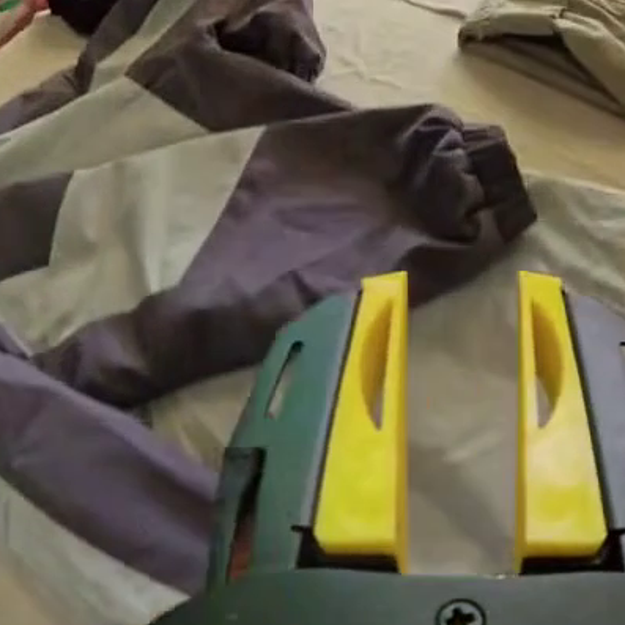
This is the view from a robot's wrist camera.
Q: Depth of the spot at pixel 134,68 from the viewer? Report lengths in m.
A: 0.434 metres, roughly.
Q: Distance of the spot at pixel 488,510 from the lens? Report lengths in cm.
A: Close to 24.4 centimetres.
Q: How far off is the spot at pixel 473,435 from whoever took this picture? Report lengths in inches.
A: Roughly 10.4 inches.
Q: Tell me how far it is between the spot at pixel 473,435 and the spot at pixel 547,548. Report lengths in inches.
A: Straight line: 8.8 inches.
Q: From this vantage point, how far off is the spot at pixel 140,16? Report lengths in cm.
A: 47.9 centimetres, roughly.
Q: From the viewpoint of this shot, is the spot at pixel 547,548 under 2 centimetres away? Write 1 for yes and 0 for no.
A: 0
